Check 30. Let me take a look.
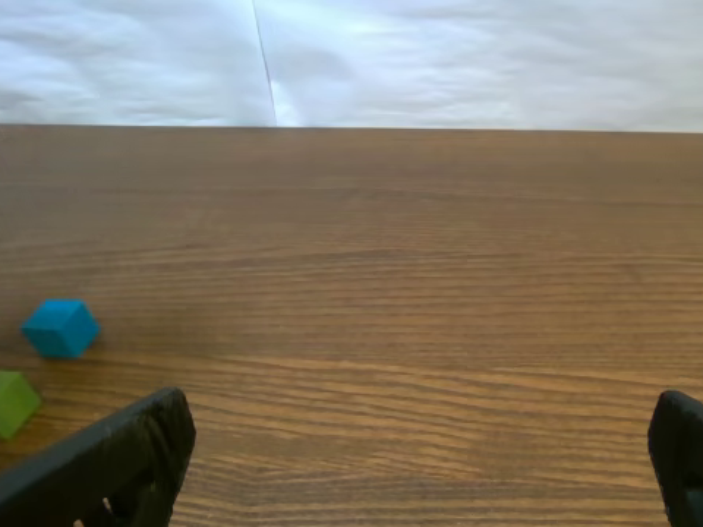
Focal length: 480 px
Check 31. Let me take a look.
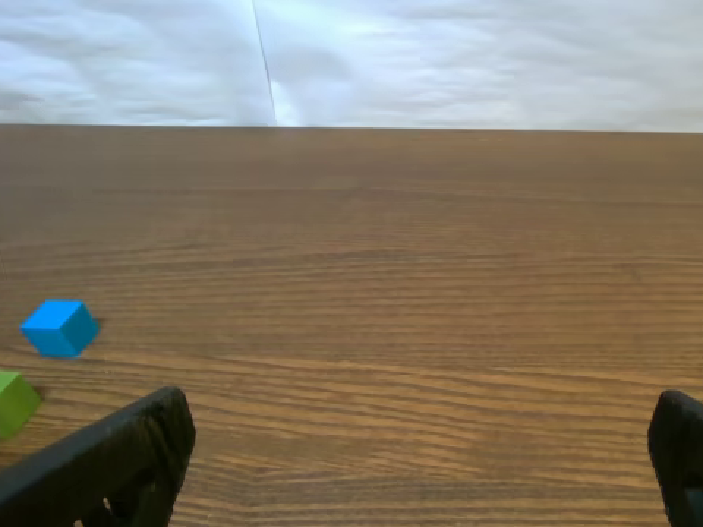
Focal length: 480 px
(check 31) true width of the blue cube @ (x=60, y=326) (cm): 4.1
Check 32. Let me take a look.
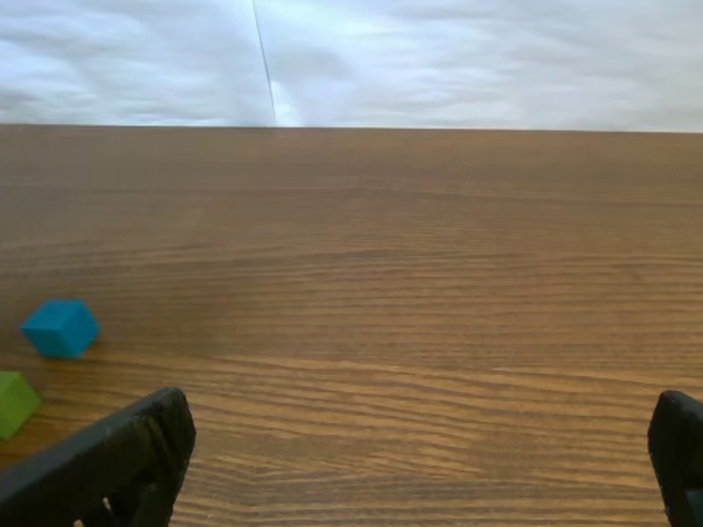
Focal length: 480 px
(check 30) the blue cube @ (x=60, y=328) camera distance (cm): 29.9
